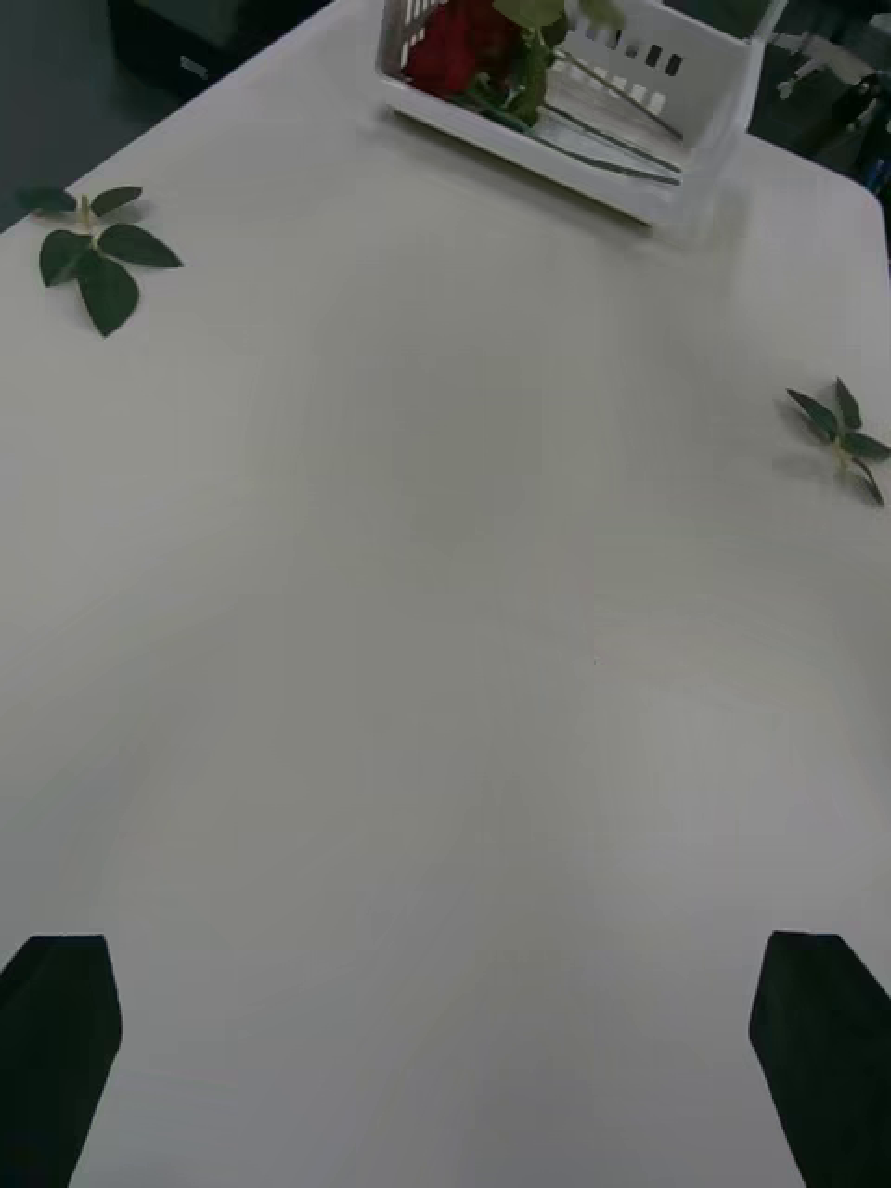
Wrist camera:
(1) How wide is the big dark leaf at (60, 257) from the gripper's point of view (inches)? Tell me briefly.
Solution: The width across the big dark leaf at (60, 257) works out to 1.0 inches.
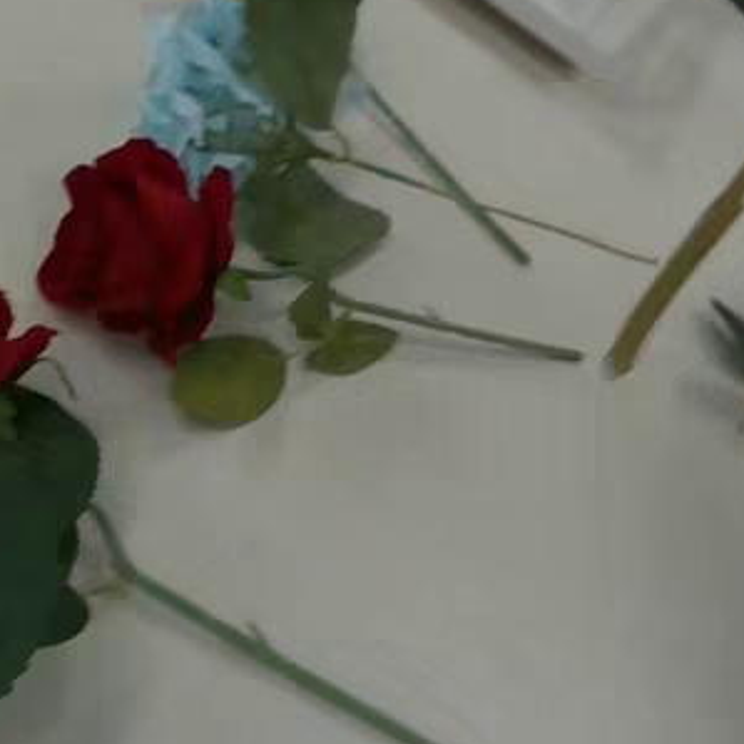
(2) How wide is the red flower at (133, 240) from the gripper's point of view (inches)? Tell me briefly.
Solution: The width across the red flower at (133, 240) works out to 2.7 inches.
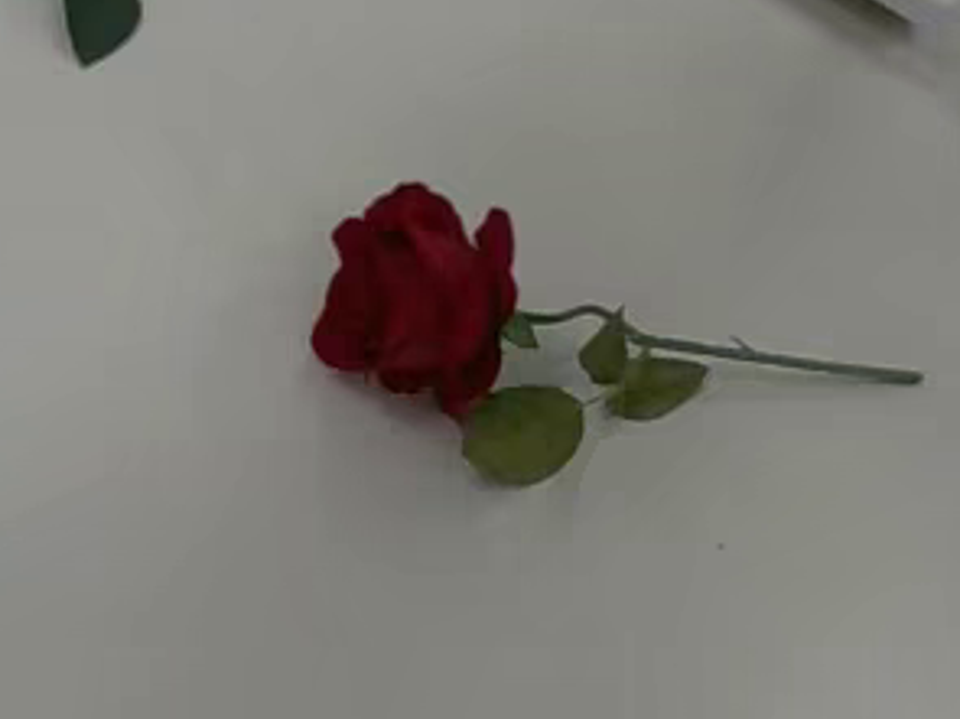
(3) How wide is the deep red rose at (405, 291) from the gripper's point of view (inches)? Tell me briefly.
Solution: The width across the deep red rose at (405, 291) works out to 2.8 inches.
